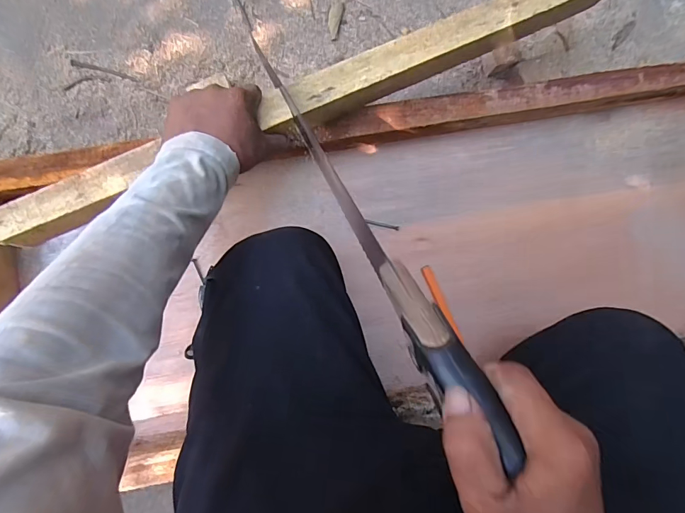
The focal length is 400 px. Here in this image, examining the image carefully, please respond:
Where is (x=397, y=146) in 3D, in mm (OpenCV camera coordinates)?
(73, -153, 561)

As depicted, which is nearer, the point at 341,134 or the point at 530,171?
the point at 341,134

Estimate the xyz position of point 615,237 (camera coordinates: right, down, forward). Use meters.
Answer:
(0.370, -0.027, 0.583)

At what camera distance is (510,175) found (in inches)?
22.52

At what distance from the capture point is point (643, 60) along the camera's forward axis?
649 mm

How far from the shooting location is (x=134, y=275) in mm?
256

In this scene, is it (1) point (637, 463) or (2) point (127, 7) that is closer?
(1) point (637, 463)

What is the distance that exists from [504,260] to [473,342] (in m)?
0.120

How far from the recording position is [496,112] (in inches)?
20.25

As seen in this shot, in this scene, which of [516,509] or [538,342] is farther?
[538,342]

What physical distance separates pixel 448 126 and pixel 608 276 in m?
0.298

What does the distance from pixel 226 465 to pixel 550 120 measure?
0.581 metres

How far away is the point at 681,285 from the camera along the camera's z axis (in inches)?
23.72

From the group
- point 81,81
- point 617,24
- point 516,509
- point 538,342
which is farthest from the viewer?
point 617,24

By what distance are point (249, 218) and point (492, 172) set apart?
342mm

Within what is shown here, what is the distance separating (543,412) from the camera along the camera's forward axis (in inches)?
8.87

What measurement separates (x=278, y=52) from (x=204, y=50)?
110 mm

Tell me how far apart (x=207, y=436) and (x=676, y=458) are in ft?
1.377

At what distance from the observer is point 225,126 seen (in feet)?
1.237

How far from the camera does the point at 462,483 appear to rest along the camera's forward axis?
0.223 meters

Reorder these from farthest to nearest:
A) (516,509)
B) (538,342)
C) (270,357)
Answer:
(538,342) > (270,357) > (516,509)

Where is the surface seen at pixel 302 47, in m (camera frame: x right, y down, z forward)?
(-0.061, -0.316, 0.592)

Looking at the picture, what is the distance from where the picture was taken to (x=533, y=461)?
216mm
